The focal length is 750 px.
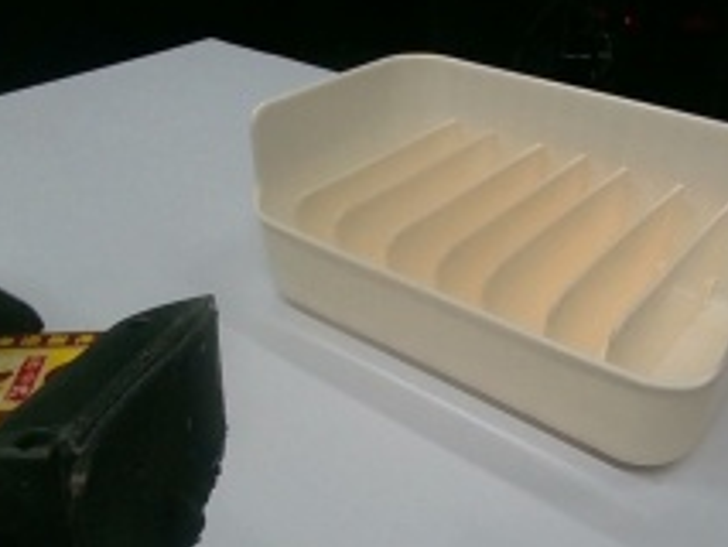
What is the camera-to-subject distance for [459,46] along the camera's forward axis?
1.64 m

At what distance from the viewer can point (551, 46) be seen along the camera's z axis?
1.73 meters

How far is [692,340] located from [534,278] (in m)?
0.09

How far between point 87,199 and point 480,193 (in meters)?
0.27

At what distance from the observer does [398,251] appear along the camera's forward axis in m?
0.31

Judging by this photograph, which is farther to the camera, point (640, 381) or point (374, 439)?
point (374, 439)

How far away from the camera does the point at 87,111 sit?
2.016ft

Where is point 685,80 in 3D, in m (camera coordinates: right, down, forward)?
(0.923, -0.555, 2.072)

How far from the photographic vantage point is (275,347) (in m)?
0.35

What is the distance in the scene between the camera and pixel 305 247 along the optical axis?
0.33 m

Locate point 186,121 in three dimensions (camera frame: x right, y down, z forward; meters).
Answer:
(-0.134, -0.116, 0.593)

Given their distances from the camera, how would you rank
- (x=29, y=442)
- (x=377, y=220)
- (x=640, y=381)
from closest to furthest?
(x=29, y=442) → (x=640, y=381) → (x=377, y=220)

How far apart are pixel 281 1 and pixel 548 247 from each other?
1.57 meters

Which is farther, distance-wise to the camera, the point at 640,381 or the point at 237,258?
the point at 237,258

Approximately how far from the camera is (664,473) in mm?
271

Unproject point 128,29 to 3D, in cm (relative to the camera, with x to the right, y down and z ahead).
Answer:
(-42.5, -44.4, 142.2)

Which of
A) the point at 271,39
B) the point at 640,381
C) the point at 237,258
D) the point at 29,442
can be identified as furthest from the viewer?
the point at 271,39

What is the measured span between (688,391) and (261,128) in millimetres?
223

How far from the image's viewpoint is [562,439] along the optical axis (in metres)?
0.29

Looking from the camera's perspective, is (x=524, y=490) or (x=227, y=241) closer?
(x=524, y=490)

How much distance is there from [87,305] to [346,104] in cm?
16.5

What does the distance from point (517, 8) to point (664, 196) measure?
143.8 cm

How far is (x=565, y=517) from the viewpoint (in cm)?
25.7
